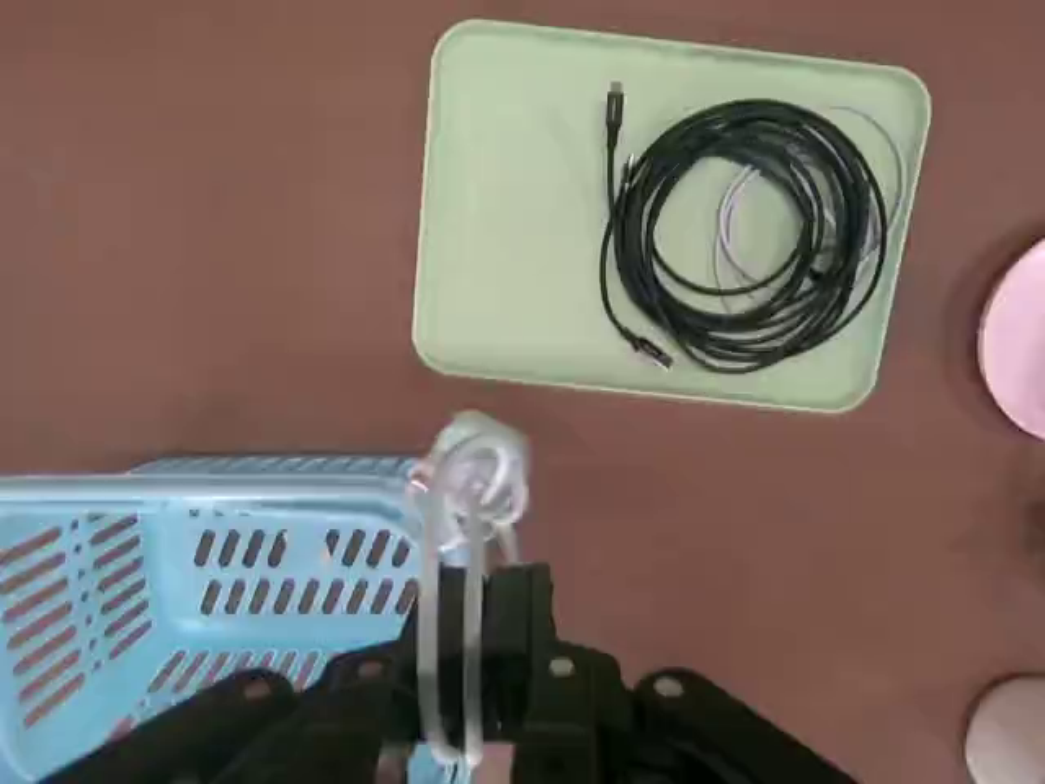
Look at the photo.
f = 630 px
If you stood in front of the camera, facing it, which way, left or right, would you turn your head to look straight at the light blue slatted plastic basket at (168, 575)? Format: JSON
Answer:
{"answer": "right"}
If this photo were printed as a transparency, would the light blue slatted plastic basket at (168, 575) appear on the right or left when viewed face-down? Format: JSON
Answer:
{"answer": "right"}
